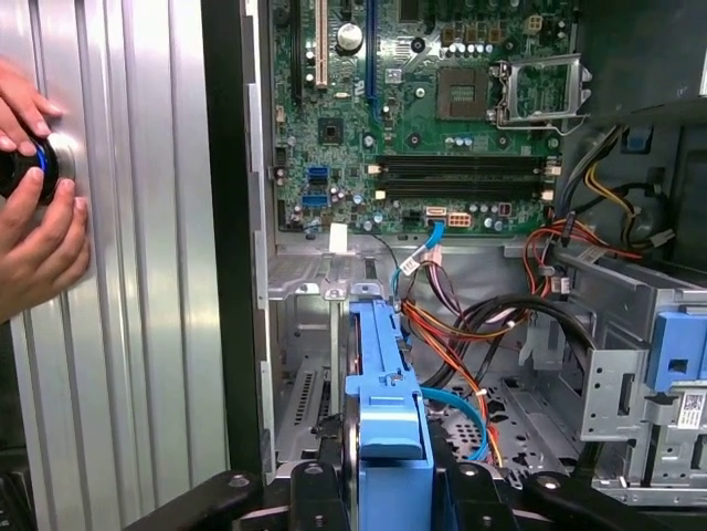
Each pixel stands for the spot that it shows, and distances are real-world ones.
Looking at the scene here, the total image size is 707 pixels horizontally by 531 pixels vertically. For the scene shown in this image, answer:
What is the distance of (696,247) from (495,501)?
0.377 metres

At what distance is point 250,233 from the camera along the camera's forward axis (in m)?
0.237

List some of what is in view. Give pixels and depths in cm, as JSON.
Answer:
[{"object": "black knob", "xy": [16, 177], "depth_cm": 36.2}]

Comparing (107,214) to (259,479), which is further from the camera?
(107,214)

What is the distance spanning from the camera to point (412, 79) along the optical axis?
0.365m

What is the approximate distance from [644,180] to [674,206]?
3.4 centimetres

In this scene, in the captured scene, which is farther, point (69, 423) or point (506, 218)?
point (69, 423)

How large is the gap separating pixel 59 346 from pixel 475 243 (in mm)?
424

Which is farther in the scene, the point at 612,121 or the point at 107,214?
the point at 107,214

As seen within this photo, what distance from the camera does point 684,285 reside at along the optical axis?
0.284 meters

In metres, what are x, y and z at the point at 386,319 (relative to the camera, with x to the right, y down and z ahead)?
(0.016, 0.024, 0.214)

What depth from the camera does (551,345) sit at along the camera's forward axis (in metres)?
0.367

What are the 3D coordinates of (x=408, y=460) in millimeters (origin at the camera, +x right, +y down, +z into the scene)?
(15, 52, 118)

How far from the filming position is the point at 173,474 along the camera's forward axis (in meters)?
0.469

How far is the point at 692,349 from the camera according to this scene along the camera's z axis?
0.248m

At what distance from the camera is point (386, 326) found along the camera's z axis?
8.02 inches

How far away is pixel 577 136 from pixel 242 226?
12.26 inches

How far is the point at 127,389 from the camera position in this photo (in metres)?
0.447
